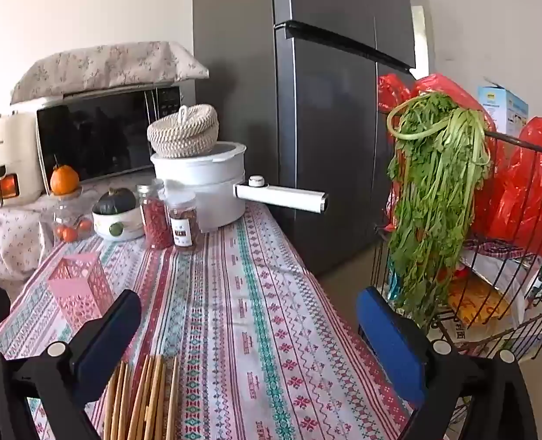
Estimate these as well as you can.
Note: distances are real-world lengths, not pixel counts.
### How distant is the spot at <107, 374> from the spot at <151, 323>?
about 33.1 cm

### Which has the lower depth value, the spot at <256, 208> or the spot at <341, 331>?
the spot at <341, 331>

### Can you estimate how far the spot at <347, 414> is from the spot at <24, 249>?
about 89.3 cm

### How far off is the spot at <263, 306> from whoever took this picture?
about 40.2 cm

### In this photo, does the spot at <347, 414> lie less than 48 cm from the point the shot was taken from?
yes

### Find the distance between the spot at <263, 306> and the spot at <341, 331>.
about 12.6 cm

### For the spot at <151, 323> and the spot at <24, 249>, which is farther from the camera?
the spot at <24, 249>

